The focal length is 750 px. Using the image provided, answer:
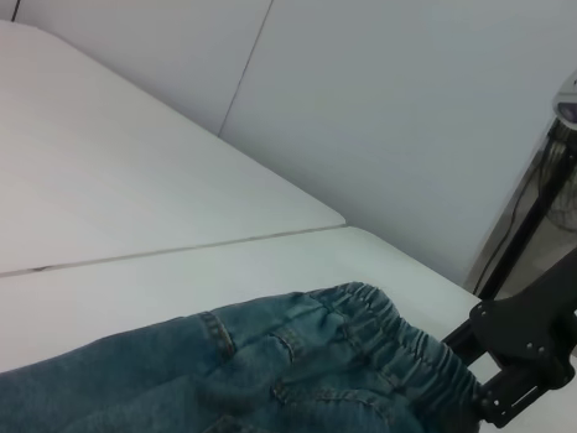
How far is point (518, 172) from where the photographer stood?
826mm

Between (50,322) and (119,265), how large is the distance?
0.342 feet

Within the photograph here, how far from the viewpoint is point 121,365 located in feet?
1.28

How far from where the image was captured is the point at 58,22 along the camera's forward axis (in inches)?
43.29

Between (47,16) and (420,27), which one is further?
(47,16)

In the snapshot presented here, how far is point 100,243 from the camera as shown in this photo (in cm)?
55.3

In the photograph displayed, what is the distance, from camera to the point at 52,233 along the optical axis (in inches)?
21.12

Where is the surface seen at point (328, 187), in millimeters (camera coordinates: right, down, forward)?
(50, -36, 926)

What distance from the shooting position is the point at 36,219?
1.787ft

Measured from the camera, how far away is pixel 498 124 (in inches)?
32.64

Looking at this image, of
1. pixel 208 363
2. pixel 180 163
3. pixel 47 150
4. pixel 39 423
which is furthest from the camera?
pixel 180 163

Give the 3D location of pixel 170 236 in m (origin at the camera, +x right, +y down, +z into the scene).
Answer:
(-0.096, 0.017, 0.614)

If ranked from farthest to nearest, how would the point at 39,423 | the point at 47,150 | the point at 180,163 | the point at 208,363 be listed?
1. the point at 180,163
2. the point at 47,150
3. the point at 208,363
4. the point at 39,423

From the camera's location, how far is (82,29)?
3.560 feet

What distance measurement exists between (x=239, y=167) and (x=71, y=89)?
0.707 ft

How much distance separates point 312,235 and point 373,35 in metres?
0.27

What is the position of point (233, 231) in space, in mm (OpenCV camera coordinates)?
(-50, 14, 681)

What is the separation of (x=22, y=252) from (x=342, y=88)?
512mm

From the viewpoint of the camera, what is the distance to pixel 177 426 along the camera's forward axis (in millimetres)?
364

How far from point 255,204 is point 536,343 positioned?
0.40 m

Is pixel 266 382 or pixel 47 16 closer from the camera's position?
pixel 266 382

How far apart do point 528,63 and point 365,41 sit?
19.0 cm
